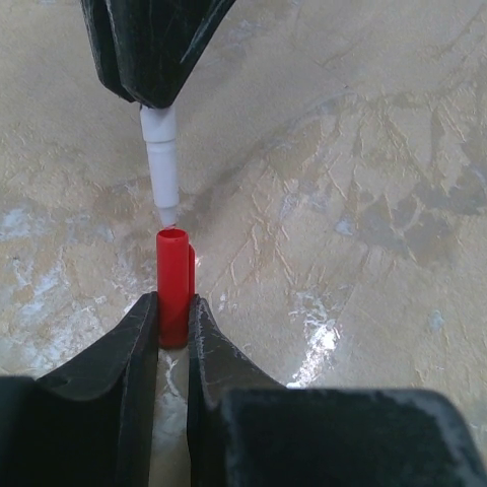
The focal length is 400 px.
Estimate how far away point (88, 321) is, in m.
0.15
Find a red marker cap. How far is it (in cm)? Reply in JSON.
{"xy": [176, 256], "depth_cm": 13.0}
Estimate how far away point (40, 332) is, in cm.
14.8
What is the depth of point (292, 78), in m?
0.21
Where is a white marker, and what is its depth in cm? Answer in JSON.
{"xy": [158, 122], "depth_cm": 11.1}
